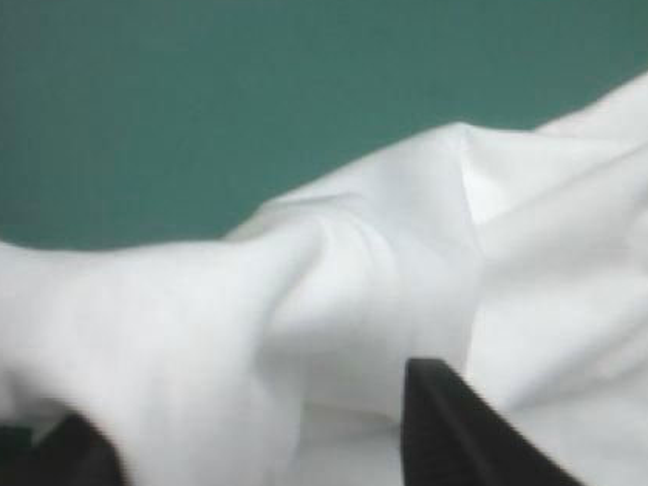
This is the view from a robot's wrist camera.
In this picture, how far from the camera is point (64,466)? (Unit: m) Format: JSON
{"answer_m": 0.084}
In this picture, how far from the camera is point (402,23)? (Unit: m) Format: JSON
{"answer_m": 0.298}
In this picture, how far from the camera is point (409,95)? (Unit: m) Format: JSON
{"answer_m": 0.285}
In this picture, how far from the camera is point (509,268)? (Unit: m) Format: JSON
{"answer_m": 0.226}
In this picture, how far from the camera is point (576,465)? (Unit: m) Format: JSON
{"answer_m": 0.237}
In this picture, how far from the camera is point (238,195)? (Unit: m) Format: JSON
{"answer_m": 0.251}
